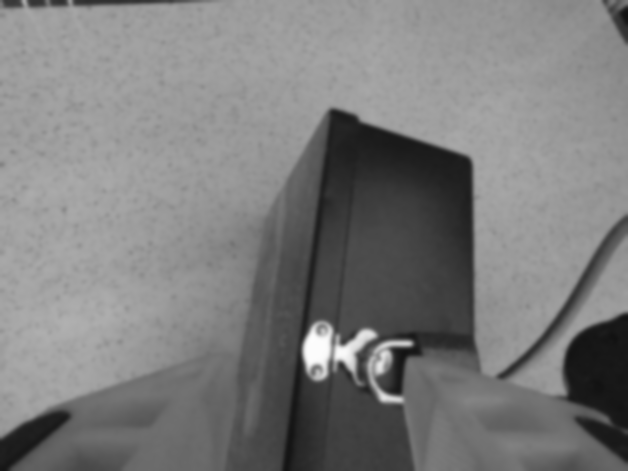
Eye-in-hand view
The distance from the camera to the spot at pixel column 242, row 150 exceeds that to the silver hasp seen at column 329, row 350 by 212 millimetres.
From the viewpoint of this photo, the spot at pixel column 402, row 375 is 156 millimetres away.
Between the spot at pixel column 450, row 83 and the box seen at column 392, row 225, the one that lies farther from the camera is the spot at pixel column 450, row 83.
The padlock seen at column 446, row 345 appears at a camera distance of 161 millimetres.
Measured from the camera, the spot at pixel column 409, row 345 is 159 millimetres away.
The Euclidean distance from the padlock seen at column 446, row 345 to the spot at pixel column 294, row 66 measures 348 millimetres.
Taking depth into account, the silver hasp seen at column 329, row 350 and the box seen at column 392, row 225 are 66 millimetres apart.
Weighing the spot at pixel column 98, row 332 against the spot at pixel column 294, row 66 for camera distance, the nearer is the spot at pixel column 98, row 332.
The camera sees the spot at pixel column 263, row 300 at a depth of 261 millimetres.
